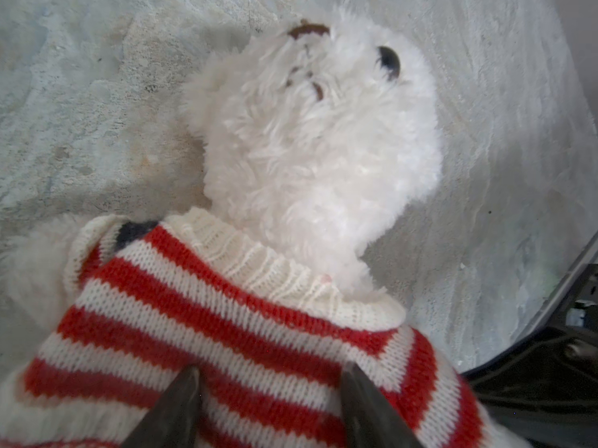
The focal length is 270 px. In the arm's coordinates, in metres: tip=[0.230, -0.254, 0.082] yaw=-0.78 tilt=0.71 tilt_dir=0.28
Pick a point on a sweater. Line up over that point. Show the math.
Sweater: at (231, 321)
Spot straight below the gripper: (267, 378)
Offset right in the picture ≈ -0.013 m
Offset up in the picture ≈ 0.019 m
Picture right, in the arm's axes = (cos(yaw), sin(yaw)) = (cos(-0.78), sin(-0.78)) = (0.711, -0.703)
Picture up, in the arm's axes = (-sin(yaw), cos(yaw)) = (0.703, 0.711)
Move = offset right × picture right + offset up × picture up = -0.013 × (0.711, -0.703) + 0.019 × (0.703, 0.711) = (0.004, 0.023) m
New position = tip + move = (0.230, -0.254) + (0.004, 0.023) = (0.234, -0.231) m
Distance to move = √(0.004² + 0.023²) = 0.023 m
Lined up to begin with (within 0.02 m)? 0.023 ≥ 0.02, so no
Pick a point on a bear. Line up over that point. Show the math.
Bear: at (314, 133)
Spot straight below the gripper: (267, 378)
Offset right in the picture ≈ 0.015 m
Offset up in the picture ≈ 0.083 m
Picture right, in the arm's axes = (cos(yaw), sin(yaw)) = (cos(-0.78), sin(-0.78)) = (0.711, -0.703)
Picture up, in the arm's axes = (-sin(yaw), cos(yaw)) = (0.703, 0.711)
Move = offset right × picture right + offset up × picture up = 0.015 × (0.711, -0.703) + 0.083 × (0.703, 0.711) = (0.069, 0.048) m
New position = tip + move = (0.230, -0.254) + (0.069, 0.048) = (0.299, -0.206) m
Distance to move = √(0.069² + 0.048²) = 0.084 m
Lined up to begin with (within 0.02 m)? 0.084 ≥ 0.02, so no
